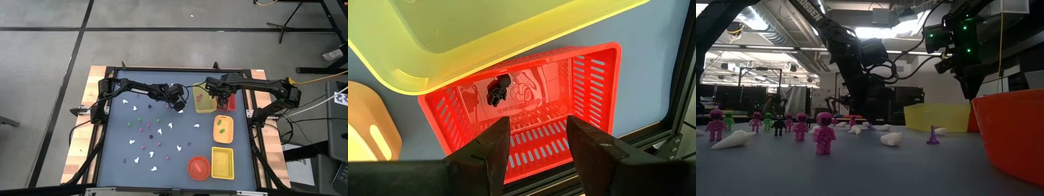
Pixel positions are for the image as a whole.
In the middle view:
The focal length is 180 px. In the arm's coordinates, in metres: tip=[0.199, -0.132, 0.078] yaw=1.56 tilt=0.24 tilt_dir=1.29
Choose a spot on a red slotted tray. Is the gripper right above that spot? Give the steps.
Red slotted tray: pixel (533, 114)
Where the gripper would land: (512, 82)
Gap right in the image ≈ 0.024 m
Gap up in the image ≈ -0.043 m
Image right, in the arm's axes = (cos(yaw), sin(yaw)) = (cos(1.56), sin(1.56)) = (0.011, 1.000)
Image up, in the arm's axes = (-sin(yaw), cos(yaw)) = (-1.000, 0.011)
Move = gap right * image right + gap up * image up = 0.024 * (0.011, 1.000) + (-0.043) * (-1.000, 0.011) = (0.043, 0.024) m
Target = tip + move = (0.199, -0.132) + (0.043, 0.024) = (0.242, -0.108) m
Length of the move = sqrt(0.043^2 + 0.024^2) = 0.049 m
Lined up (within 0.02 m)? 0.049 >= 0.02, so no
